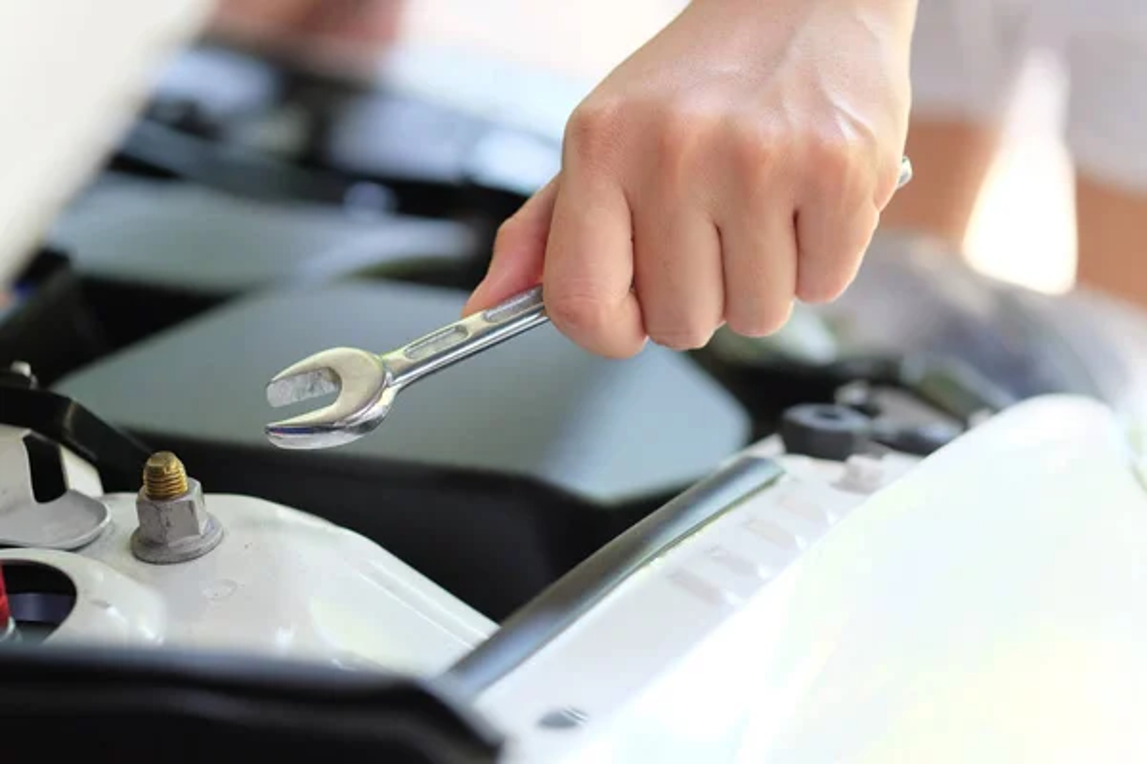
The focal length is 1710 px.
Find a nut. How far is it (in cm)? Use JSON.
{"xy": [173, 514], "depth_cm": 47.6}
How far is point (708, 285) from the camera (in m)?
0.53
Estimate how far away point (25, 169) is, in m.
0.42
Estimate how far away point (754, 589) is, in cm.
46.6
